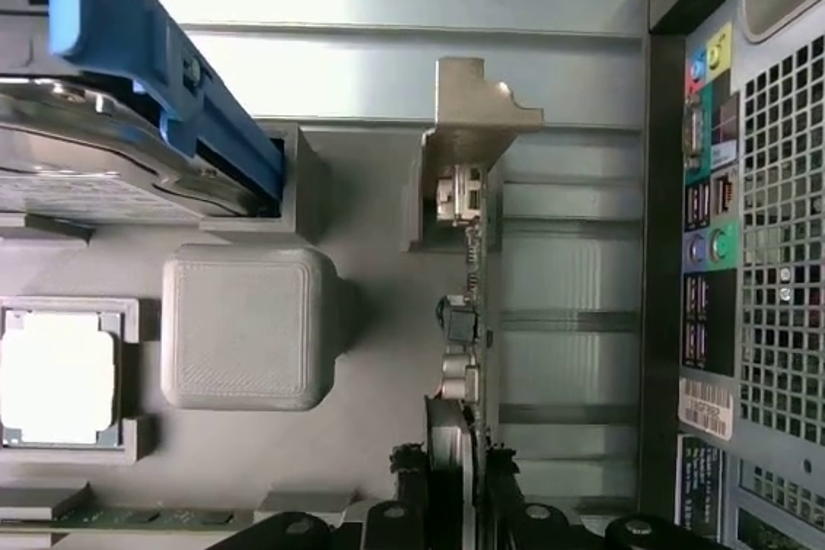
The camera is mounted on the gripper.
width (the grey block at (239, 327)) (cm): 3.0
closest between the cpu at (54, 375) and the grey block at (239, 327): grey block
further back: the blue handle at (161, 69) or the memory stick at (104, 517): memory stick
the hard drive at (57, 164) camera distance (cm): 12.4
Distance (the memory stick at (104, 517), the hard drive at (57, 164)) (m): 0.152
